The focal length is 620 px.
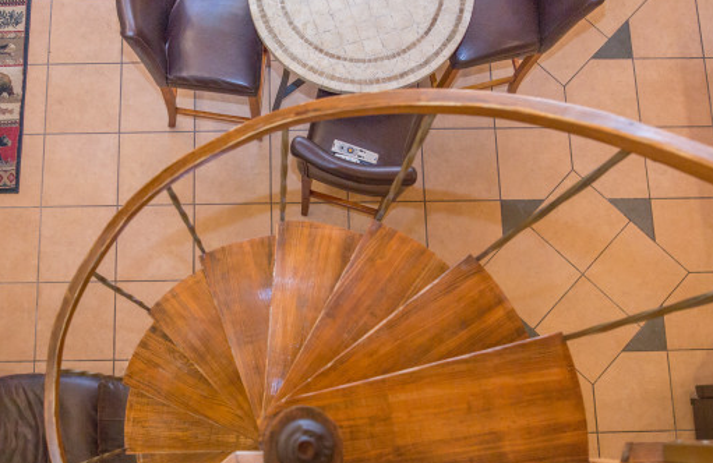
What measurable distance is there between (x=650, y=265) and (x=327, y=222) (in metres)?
1.64

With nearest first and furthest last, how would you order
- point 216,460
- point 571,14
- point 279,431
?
point 279,431 < point 216,460 < point 571,14

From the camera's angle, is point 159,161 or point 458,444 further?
point 159,161

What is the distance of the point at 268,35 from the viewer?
2383 mm

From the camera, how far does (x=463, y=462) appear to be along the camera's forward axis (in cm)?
167

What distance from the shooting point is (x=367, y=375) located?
1.84m

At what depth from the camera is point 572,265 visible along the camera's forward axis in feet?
10.7

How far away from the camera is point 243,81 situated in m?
2.69

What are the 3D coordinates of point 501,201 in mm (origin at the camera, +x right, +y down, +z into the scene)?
(731, -151, 3295)

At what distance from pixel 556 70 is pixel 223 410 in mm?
2529

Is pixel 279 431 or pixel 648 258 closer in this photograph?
pixel 279 431

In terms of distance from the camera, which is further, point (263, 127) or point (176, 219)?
point (176, 219)

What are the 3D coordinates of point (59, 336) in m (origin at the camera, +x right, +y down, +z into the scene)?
(-0.96, 0.34, 1.90)

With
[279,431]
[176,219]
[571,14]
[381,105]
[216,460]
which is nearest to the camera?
[279,431]

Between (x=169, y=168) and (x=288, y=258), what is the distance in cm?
58

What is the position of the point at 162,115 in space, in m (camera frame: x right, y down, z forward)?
(-1.02, -0.61, 3.20)

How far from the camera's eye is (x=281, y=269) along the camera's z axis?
2113mm

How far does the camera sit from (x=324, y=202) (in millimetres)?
3161

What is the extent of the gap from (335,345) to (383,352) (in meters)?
0.16

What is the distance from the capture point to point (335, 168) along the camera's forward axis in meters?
2.29

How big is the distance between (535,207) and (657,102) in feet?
2.96

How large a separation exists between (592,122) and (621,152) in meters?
0.09

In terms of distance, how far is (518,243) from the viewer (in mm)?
3249
